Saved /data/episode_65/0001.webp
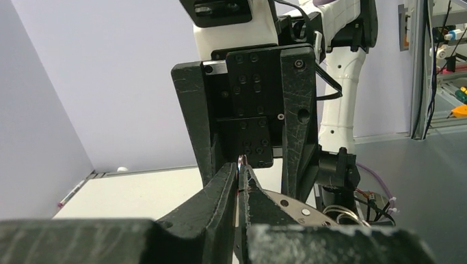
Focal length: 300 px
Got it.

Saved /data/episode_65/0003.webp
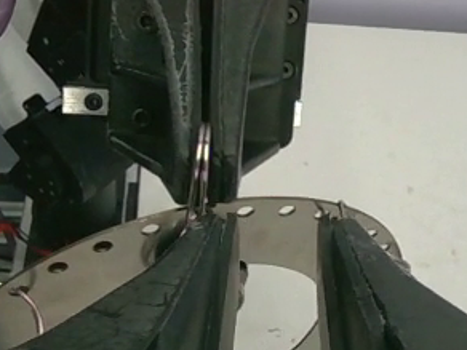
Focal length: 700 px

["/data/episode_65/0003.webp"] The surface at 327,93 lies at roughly 69.6 cm from the camera.
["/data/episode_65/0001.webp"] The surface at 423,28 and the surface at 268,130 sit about 65.3 cm from each other.
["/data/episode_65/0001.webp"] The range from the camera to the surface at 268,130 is 22.7 cm.
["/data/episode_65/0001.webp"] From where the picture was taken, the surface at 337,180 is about 51.1 cm away.
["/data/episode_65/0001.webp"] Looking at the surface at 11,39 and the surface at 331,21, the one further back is the surface at 11,39.
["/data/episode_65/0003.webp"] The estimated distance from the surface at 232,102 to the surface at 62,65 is 21.9 cm.
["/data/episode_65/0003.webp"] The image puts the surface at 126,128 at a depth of 21.6 cm.
